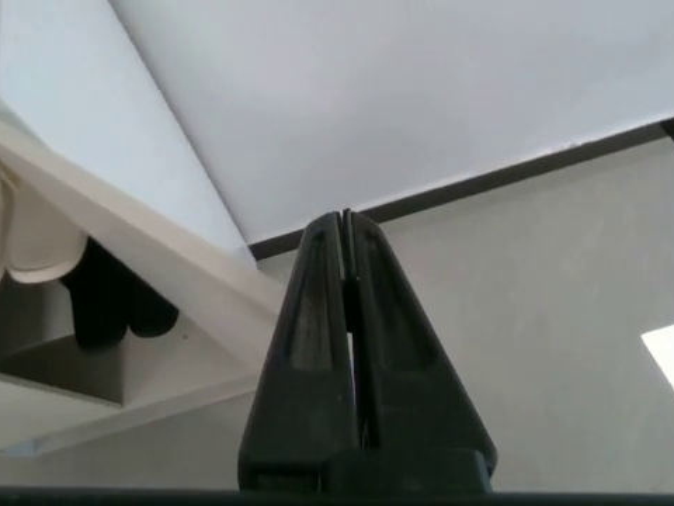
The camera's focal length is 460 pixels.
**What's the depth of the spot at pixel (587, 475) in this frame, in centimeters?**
Approx. 93.9 centimeters.

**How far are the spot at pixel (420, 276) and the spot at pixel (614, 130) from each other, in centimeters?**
Approx. 60.0 centimeters.

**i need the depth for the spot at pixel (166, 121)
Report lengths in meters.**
Approx. 0.664 meters.

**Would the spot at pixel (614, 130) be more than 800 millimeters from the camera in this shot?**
Yes.

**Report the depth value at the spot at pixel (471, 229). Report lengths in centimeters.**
Approx. 115.7 centimeters.

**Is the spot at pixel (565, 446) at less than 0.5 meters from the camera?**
No.

